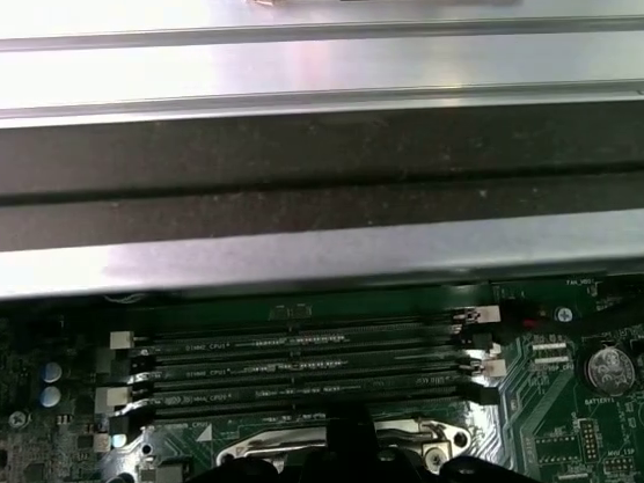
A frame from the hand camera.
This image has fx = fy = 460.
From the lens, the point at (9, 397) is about 186 millimeters away.
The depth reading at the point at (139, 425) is 179 millimeters.
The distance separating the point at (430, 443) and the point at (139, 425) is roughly 115 millimeters.
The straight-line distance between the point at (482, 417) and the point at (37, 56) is 278 millimeters.
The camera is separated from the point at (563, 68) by 247 millimeters.
